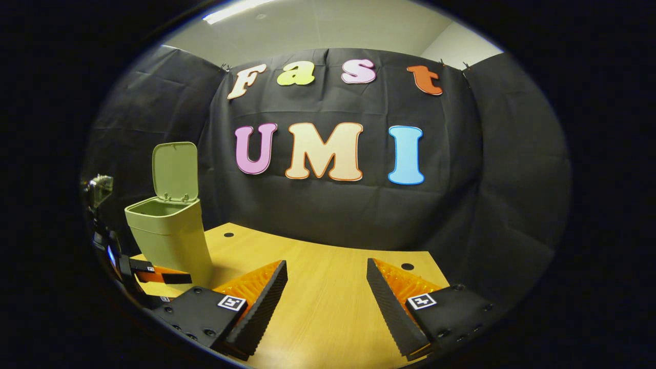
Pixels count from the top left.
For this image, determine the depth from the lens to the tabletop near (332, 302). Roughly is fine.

approximately 15 inches

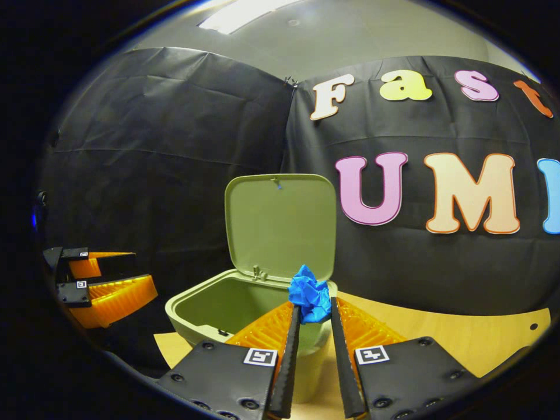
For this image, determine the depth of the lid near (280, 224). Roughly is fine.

approximately 12 inches

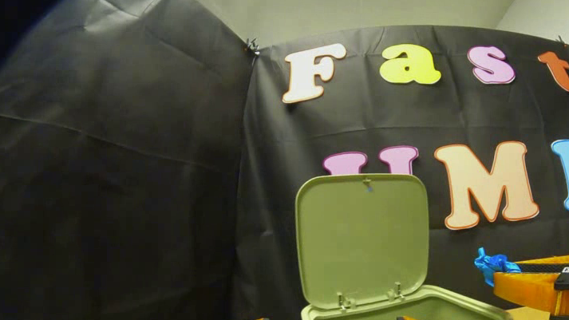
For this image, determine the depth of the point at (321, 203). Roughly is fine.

approximately 12 inches

